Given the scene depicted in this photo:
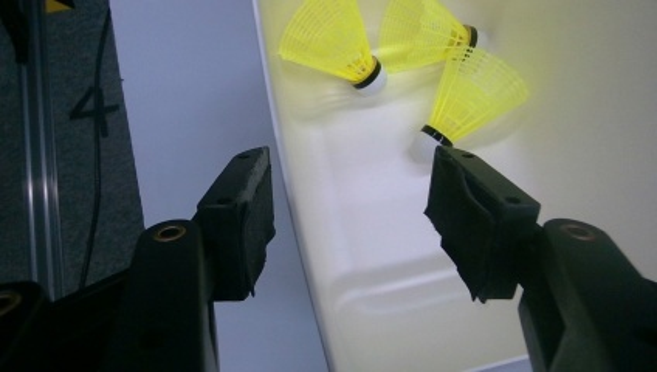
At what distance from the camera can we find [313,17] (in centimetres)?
22.5

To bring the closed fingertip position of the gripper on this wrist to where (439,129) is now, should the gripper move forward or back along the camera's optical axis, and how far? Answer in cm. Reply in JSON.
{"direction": "forward", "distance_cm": 13.1}

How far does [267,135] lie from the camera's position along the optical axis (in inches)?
10.61

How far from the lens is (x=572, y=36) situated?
0.200m

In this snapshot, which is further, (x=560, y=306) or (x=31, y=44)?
(x=31, y=44)

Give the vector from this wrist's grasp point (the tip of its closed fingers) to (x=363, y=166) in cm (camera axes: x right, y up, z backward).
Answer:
(2.2, 1.1, -15.6)

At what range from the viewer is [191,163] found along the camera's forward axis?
10.43 inches

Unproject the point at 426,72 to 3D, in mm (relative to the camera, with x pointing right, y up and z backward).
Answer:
(81, 94, -275)

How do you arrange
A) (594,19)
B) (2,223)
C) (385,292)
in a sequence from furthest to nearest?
(2,223)
(385,292)
(594,19)

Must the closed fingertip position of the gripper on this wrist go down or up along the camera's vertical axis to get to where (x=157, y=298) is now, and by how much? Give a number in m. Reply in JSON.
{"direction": "down", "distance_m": 0.024}

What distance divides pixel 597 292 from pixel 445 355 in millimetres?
218

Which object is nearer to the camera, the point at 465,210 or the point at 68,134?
the point at 465,210

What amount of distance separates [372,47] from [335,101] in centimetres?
5.6

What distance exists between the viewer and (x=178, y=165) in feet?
0.868

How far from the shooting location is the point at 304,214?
0.256 m

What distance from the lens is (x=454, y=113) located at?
0.776 ft

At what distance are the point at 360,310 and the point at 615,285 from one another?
7.99 inches

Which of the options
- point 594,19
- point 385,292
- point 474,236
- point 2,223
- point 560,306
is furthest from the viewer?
point 2,223

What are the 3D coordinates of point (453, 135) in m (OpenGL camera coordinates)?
(0.088, 0.036, -0.238)

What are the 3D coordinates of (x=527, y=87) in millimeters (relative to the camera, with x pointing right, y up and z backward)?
(143, 71, -240)

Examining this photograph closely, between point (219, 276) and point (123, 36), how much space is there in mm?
285

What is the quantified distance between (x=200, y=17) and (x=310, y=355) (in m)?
0.287

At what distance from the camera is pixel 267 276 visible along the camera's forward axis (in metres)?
0.255

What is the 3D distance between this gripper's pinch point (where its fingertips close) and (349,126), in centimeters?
16.6

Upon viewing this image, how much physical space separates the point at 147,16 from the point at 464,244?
1.025 feet

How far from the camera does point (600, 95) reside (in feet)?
0.634

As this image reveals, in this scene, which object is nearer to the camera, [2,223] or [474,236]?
[474,236]
